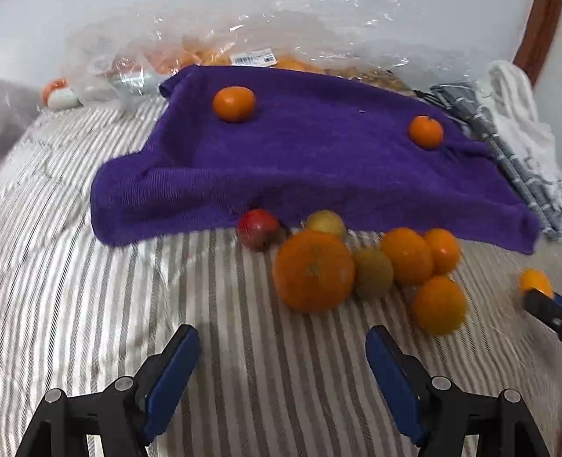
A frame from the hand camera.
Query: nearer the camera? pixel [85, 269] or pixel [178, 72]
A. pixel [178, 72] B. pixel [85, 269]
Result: B
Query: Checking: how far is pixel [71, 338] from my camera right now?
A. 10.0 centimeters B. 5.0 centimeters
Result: A
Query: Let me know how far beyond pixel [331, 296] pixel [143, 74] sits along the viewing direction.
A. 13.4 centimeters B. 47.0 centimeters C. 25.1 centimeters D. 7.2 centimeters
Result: A
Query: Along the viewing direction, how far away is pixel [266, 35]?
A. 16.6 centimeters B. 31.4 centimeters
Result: B
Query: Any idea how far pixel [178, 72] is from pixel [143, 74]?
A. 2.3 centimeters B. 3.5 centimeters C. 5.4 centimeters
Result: C
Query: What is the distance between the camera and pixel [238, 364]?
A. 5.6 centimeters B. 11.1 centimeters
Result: B
